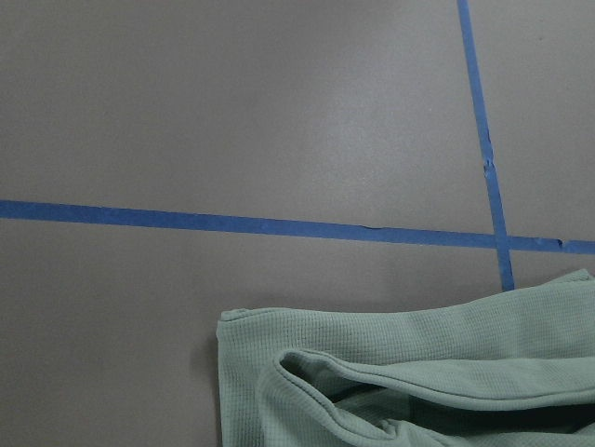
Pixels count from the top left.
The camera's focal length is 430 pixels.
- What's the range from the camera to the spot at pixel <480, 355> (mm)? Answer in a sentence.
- The depth of the spot at pixel <480, 355> is 261 mm.
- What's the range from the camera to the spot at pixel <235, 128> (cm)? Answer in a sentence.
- From where the picture was taken, the spot at pixel <235, 128> is about 27.9 cm away.
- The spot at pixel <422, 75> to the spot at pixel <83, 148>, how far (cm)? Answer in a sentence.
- Taking depth into account, the spot at pixel <422, 75> and the spot at pixel <83, 148> are 24.1 cm apart.
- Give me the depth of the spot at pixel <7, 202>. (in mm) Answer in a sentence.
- The spot at pixel <7, 202> lies at roughly 236 mm from the camera.
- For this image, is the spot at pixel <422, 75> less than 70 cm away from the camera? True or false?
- True.
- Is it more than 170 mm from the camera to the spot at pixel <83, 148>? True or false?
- True.
